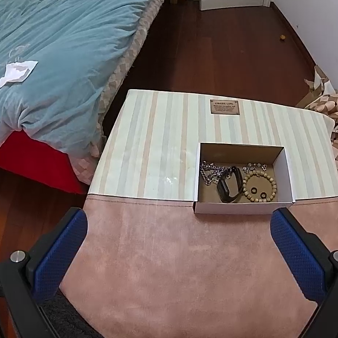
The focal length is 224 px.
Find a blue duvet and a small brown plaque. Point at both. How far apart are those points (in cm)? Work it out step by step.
Blue duvet: pixel (37, 60), depth: about 46.7 cm
Small brown plaque: pixel (225, 107), depth: about 56.8 cm
Offset across the image: about 49.9 cm
Depth offset = 56.8 - 46.7 = 10.1 cm
Straight-line distance = sqrt(offset across the image^2 + depth offset^2) = sqrt(49.9^2 + 10.1^2) = 50.9 cm
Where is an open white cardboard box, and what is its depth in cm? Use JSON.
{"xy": [285, 166], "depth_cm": 39.9}
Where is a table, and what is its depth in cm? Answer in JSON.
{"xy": [161, 144], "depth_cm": 51.1}
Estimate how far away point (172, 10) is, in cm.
192.3
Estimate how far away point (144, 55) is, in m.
1.47
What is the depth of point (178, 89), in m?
1.26
